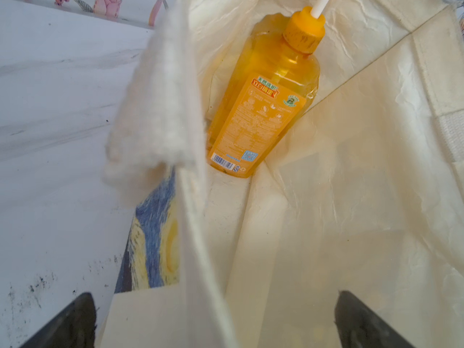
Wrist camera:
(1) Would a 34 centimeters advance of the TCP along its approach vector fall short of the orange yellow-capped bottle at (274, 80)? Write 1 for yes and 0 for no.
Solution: 0
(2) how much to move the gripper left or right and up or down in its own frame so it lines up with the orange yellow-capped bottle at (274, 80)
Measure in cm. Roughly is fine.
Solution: Move 6 centimeters right and 5 centimeters up.
